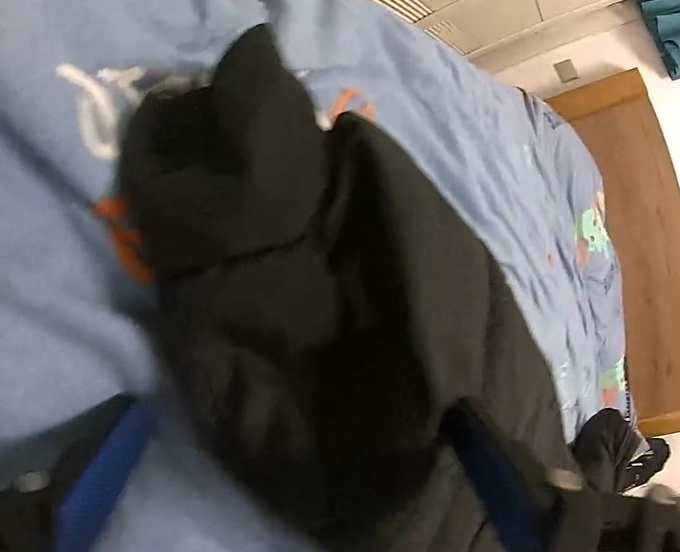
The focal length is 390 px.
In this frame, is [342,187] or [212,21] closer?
[342,187]

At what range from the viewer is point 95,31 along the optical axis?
0.093m

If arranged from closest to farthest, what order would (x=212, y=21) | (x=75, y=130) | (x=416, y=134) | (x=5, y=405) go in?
(x=5, y=405) → (x=75, y=130) → (x=212, y=21) → (x=416, y=134)

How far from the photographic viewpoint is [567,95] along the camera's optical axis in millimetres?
1241

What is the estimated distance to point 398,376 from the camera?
3.61 inches

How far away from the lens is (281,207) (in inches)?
3.59

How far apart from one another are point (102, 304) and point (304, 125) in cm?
7.1

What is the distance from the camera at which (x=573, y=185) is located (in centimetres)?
100.4

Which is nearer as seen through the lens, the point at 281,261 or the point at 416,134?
the point at 281,261

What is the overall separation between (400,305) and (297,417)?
0.037 metres

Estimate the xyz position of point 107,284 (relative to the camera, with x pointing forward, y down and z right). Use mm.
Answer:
(89, 2, -61)

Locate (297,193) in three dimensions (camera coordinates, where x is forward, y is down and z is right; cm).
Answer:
(9.3, -2.0, -1.0)

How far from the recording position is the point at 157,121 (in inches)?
3.88

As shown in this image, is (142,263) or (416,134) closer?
(142,263)

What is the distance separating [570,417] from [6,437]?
0.611m

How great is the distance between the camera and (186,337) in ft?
0.295

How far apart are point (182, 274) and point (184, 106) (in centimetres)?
5.1

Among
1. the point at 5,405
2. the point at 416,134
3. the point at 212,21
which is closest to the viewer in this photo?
the point at 5,405

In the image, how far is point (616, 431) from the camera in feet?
1.503

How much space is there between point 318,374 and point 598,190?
1453mm

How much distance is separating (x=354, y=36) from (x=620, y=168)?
151.6cm

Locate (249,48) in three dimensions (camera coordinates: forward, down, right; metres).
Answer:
(0.095, -0.065, -0.024)

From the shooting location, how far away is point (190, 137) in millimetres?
93
